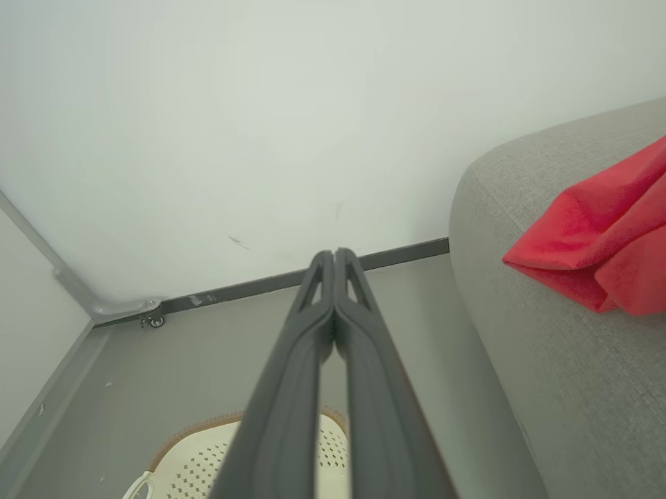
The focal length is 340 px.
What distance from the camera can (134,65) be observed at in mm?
668

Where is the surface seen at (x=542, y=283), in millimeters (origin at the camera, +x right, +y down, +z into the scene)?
(184, 30, 304)

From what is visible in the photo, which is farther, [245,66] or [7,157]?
[7,157]

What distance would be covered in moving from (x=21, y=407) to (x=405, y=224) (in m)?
1.022

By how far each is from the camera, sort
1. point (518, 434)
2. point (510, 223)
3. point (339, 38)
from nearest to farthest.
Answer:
point (510, 223) → point (518, 434) → point (339, 38)

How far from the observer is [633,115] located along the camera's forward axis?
452mm

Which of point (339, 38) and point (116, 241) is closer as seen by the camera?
point (339, 38)

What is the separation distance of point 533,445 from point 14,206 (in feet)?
4.001

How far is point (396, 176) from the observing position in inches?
31.09

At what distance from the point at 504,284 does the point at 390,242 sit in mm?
500

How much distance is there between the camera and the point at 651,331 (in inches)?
9.46

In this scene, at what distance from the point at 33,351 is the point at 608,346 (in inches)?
43.94

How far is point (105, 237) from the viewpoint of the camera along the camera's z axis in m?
0.898

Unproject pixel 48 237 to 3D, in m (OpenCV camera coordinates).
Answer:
(-0.792, -0.036, 0.902)

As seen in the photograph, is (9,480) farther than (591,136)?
Yes

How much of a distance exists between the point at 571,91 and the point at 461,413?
63.6 cm

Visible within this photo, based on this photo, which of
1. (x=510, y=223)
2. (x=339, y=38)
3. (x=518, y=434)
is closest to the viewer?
(x=510, y=223)

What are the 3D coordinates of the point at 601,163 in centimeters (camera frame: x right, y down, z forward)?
(29.0, -9.3, 38.2)

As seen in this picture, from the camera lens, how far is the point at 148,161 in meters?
0.779

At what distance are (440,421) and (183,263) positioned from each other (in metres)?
0.757

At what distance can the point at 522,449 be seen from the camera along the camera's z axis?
1.675 feet

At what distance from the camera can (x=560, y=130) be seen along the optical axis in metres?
0.491

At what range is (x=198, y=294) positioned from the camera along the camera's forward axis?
1010 millimetres
